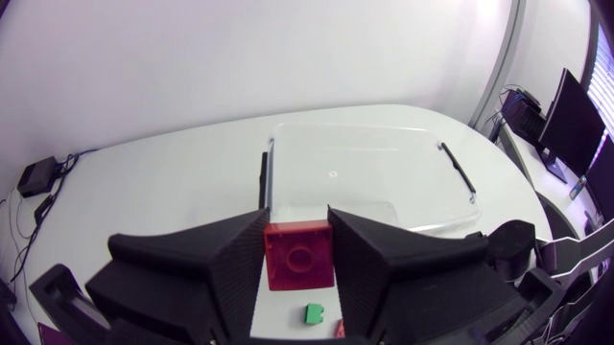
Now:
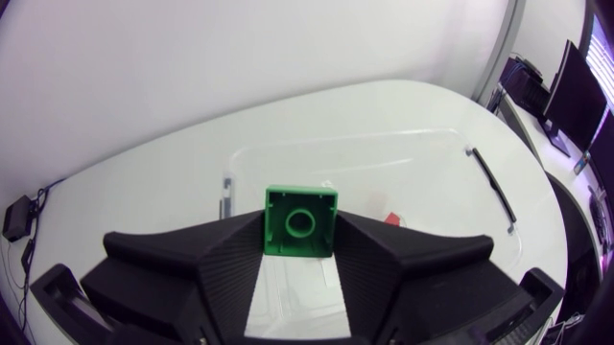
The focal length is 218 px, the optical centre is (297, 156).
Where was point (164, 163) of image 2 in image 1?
[201, 146]
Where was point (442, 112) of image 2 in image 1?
[437, 133]
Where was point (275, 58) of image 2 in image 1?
[301, 76]
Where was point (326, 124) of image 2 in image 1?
[337, 132]
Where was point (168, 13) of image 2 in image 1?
[223, 27]
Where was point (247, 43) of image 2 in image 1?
[280, 61]
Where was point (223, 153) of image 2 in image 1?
[252, 144]
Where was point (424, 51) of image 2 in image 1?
[427, 80]
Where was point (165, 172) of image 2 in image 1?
[202, 153]
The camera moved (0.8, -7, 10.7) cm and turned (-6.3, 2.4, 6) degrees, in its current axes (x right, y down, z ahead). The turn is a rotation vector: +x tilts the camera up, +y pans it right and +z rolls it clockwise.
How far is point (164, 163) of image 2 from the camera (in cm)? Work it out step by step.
Same point in image 1: (201, 146)
Lens distortion: too large to triangulate
Depth by eye ≈ 40.1 cm
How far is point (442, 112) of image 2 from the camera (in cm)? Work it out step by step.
Same point in image 1: (437, 133)
Lens distortion: too large to triangulate
Depth by eye ≈ 55.5 cm
